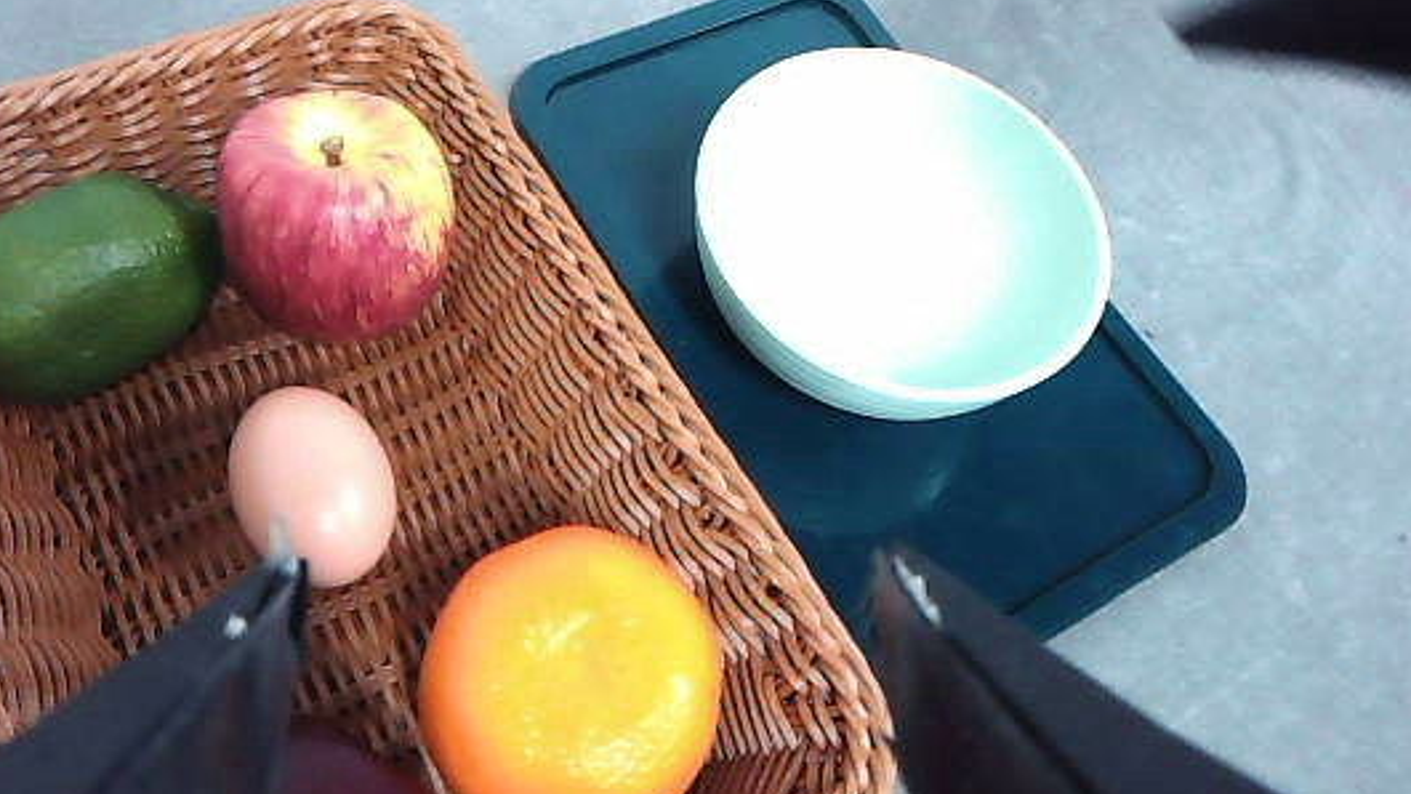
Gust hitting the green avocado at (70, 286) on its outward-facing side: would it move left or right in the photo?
right
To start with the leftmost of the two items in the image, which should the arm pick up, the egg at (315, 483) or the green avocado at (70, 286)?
the green avocado
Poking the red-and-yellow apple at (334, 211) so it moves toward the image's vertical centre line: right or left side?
left
